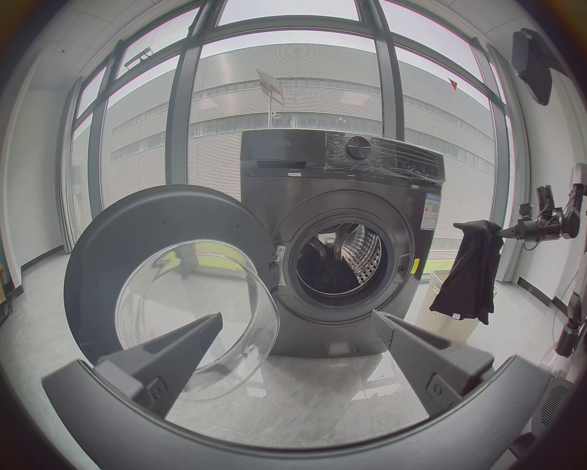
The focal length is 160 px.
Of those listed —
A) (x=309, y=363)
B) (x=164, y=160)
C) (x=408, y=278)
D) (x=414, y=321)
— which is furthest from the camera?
(x=164, y=160)

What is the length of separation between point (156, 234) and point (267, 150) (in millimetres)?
303

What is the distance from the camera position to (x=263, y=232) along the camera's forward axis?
0.351m

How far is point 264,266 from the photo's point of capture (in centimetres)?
37.2

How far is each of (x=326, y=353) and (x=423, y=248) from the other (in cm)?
55.5

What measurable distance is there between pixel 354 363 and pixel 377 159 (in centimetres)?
79.1

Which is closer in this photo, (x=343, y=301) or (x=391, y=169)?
(x=391, y=169)

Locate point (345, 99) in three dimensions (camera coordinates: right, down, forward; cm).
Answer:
(35.3, -90.6, 83.1)

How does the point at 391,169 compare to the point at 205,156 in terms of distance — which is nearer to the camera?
the point at 391,169

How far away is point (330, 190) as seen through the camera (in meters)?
0.387

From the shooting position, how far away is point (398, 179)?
359 millimetres

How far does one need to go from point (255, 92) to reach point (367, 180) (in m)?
1.072

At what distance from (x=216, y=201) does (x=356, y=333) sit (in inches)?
25.10

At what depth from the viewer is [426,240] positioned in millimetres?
410

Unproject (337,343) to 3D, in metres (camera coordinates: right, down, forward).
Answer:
(0.177, 0.435, 0.545)

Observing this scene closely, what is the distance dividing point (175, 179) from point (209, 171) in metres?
0.254

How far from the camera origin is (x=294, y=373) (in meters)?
0.524

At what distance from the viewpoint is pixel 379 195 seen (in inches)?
15.01

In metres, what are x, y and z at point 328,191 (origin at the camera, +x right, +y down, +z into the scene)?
(0.091, -0.109, 0.389)

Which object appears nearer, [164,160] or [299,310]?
[299,310]

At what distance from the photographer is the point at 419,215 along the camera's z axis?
388 millimetres

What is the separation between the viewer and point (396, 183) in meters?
0.365

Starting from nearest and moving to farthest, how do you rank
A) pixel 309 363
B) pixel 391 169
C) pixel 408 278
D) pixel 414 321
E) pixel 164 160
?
pixel 391 169, pixel 408 278, pixel 309 363, pixel 414 321, pixel 164 160
